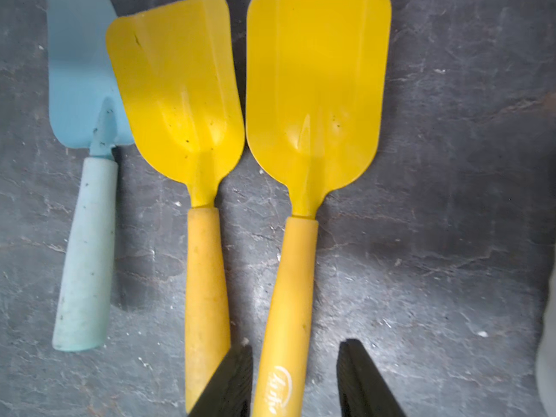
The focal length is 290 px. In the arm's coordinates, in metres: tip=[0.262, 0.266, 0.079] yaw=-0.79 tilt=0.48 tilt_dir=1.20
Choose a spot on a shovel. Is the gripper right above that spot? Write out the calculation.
Shovel: pixel (316, 36)
Spot straight below the gripper: (322, 294)
Gap right in the image ≈ -0.002 m
Gap up in the image ≈ 0.124 m
Image right, in the arm's axes = (cos(yaw), sin(yaw)) = (cos(-0.79), sin(-0.79)) = (0.704, -0.710)
Image up, in the arm's axes = (-sin(yaw), cos(yaw)) = (0.710, 0.704)
Move = gap right × image right + gap up × image up = -0.002 × (0.704, -0.710) + 0.124 × (0.710, 0.704) = (0.087, 0.089) m
New position = tip + move = (0.262, 0.266) + (0.087, 0.089) = (0.349, 0.355) m
Length of the move = √(0.087² + 0.089²) = 0.124 m
Lined up (within 0.02 m)? 0.124 ≥ 0.02, so no
